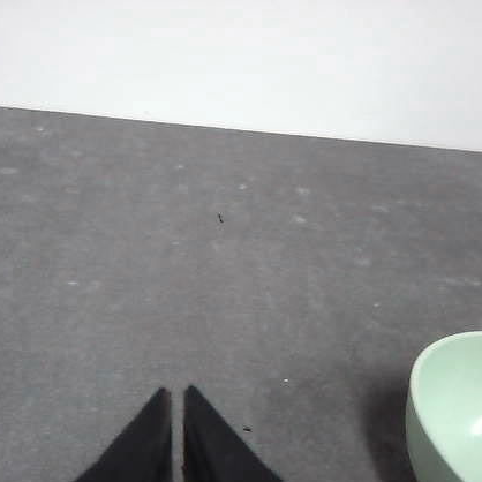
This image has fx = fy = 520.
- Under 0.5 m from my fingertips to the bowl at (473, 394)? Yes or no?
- yes
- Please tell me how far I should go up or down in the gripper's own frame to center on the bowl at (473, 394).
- 0.082 m down
